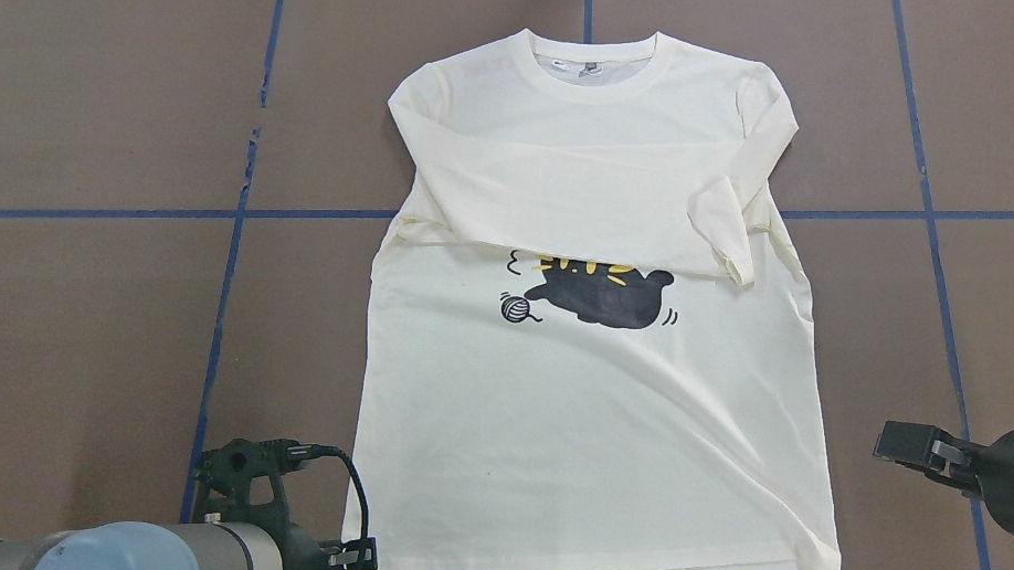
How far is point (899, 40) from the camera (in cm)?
98.8
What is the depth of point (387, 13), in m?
1.00
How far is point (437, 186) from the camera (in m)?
0.88
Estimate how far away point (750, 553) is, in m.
0.76
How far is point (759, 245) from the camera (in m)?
0.88
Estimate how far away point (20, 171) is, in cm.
90.9
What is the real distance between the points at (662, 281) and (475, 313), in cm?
21.1
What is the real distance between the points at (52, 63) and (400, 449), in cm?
68.5
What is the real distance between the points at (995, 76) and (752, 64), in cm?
30.9
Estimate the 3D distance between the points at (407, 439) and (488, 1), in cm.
57.8
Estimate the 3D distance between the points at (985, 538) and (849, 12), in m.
0.66
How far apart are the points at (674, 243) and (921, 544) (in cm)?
40.2
